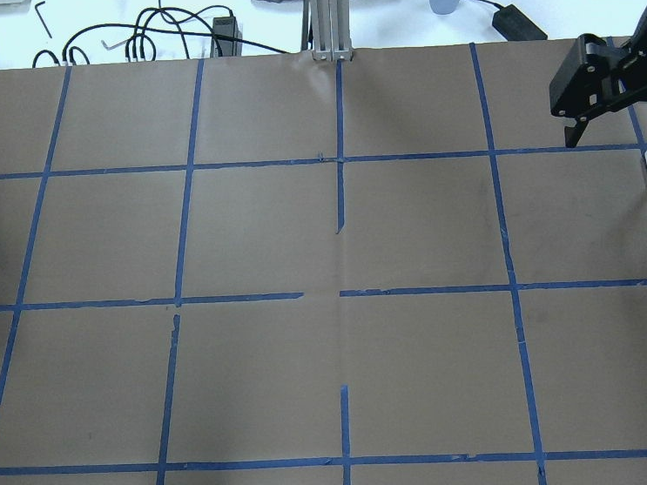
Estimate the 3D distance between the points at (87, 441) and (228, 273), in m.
0.302
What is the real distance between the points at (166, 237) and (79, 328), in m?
0.187
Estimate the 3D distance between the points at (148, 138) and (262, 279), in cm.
34.4
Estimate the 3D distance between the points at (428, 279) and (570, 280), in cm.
20.1
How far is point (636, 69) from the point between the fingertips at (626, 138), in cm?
9.8
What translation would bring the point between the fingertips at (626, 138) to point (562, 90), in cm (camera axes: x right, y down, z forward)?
-7.6, -1.9, -6.0
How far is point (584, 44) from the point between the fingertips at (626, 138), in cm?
12.1
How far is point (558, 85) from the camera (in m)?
0.468
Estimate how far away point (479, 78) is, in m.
1.036
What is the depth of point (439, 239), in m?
0.911
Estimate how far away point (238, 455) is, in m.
0.797
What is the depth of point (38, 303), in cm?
90.4
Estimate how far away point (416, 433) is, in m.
0.796
